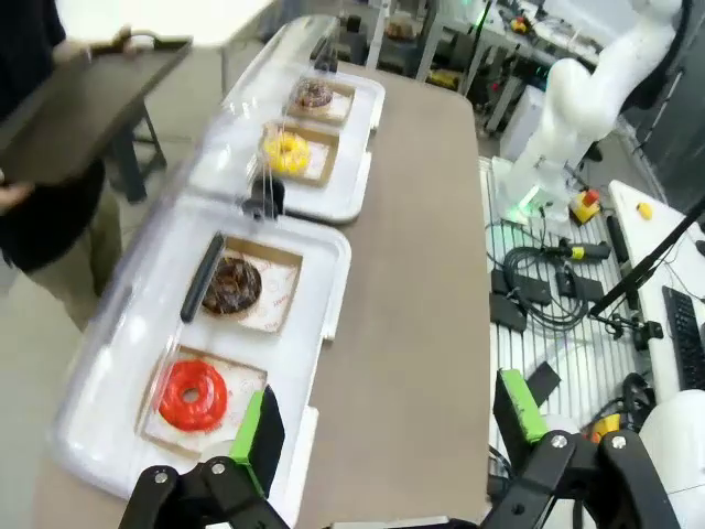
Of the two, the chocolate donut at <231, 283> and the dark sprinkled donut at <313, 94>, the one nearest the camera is the chocolate donut.
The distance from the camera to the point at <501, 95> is 2338 mm.
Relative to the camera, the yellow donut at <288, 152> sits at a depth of 695 mm.
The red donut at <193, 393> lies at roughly 449 mm from the camera.
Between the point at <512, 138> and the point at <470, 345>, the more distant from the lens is the point at <512, 138>.
